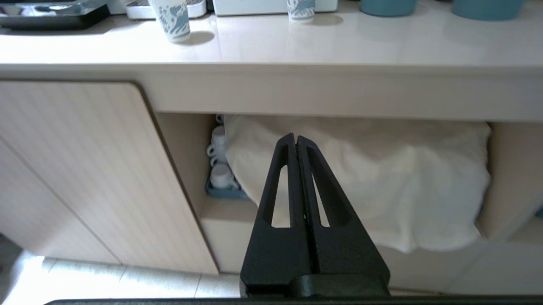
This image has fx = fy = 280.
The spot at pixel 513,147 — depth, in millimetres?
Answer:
Close to 661 millimetres.
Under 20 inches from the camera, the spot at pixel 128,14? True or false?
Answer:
false
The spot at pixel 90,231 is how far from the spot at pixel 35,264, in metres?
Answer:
Around 0.515 metres.
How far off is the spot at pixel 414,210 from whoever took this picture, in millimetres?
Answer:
That's 733 millimetres.
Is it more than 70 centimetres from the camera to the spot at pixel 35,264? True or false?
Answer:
true
